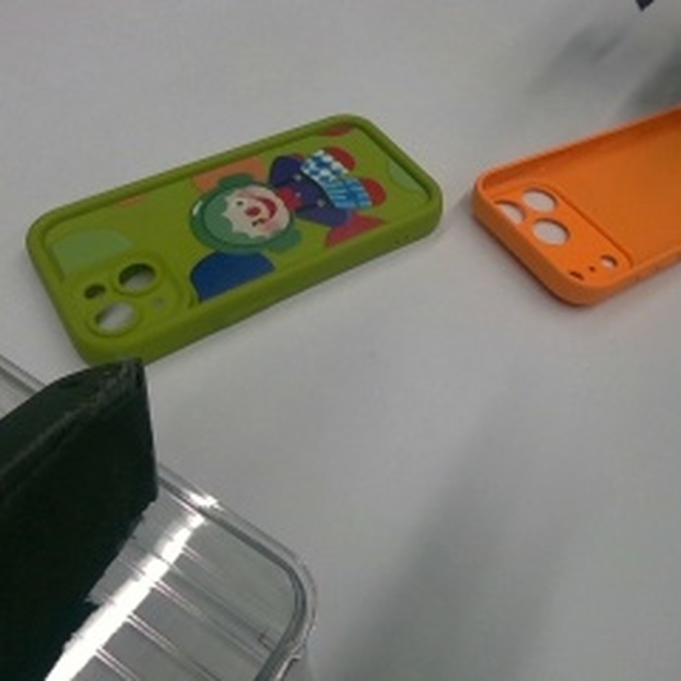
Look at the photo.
Compute the real length of the green clown phone case at [177, 251].
a) 15.0 cm
b) 10.4 cm
c) 5.0 cm
d) 7.2 cm
Answer: a) 15.0 cm
Distance between the green clown phone case at [177, 251] and the orange phone case at [600, 208] please
a) 18.2 cm
b) 83.7 cm
c) 39.0 cm
d) 8.5 cm
Answer: a) 18.2 cm
Guess how far the orange phone case at [600, 208] is from the lens.
a) 50.2 cm
b) 91.0 cm
c) 27.7 cm
Answer: c) 27.7 cm
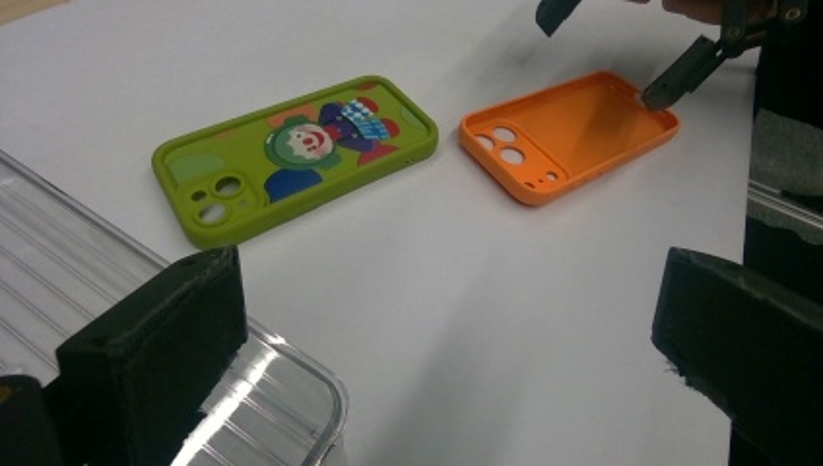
Distance between the green clown phone case at [261, 167] and the orange phone case at [558, 134] please
a) 9.9 cm
b) 18.9 cm
Answer: b) 18.9 cm
Guess how far the orange phone case at [558, 134] is from the lens.
a) 246.5 cm
b) 119.5 cm
c) 28.1 cm
d) 57.9 cm
Answer: c) 28.1 cm
